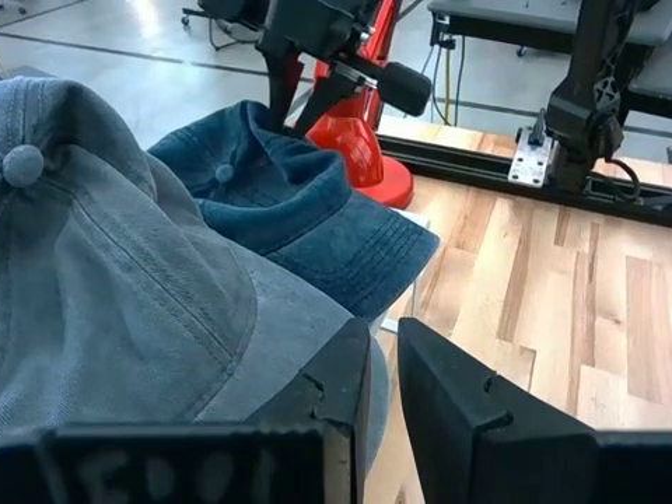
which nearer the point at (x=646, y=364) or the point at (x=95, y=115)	The point at (x=95, y=115).
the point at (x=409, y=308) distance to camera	54.5 centimeters.
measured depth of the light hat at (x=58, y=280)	18.2 centimeters.
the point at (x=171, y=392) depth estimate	18.9 centimeters.
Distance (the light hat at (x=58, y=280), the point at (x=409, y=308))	41.8 centimeters.
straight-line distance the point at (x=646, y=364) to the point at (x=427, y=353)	51.4 centimeters.
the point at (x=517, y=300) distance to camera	54.9 centimeters.
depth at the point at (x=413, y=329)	9.7 centimeters.
